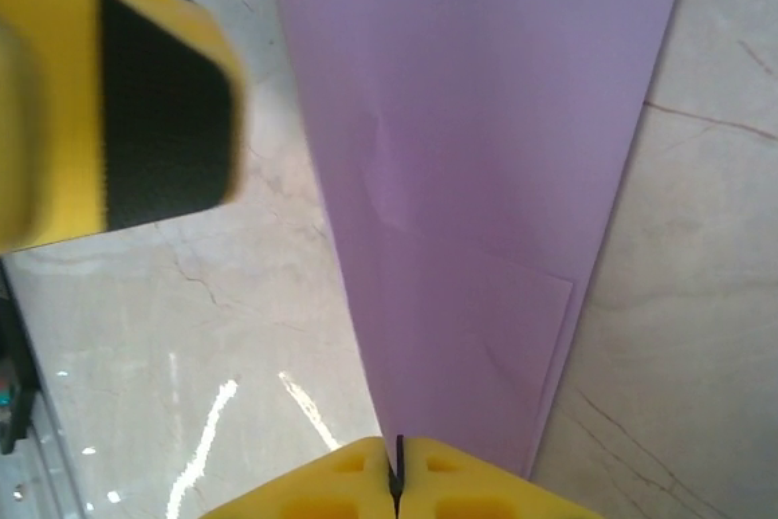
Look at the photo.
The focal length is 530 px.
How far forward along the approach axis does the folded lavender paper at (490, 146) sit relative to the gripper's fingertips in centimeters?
About 3.4 cm.
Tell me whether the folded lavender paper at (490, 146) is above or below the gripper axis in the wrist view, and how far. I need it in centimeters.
Up: 4.9 cm.
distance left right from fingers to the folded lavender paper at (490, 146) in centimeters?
Right: 1.8 cm.
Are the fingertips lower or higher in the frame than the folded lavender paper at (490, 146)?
Lower.
